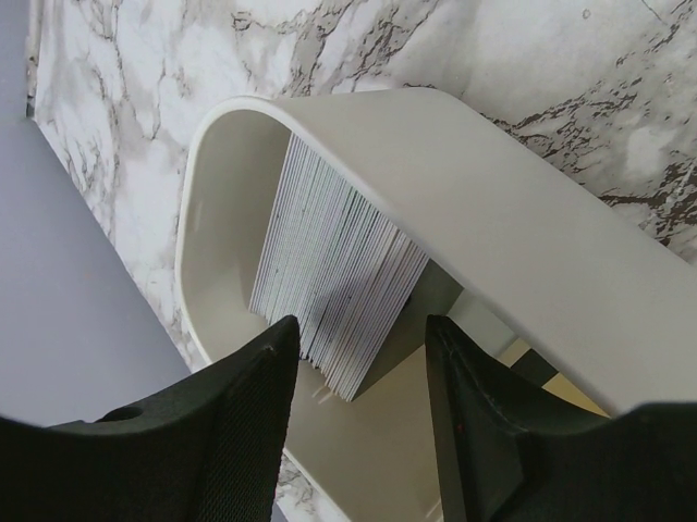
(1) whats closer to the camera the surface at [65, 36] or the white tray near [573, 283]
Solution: The white tray near [573, 283].
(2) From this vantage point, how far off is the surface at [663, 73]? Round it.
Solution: 5 inches.
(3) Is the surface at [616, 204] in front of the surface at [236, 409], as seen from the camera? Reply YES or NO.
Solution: NO.
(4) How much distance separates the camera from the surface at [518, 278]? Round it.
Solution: 4 inches.
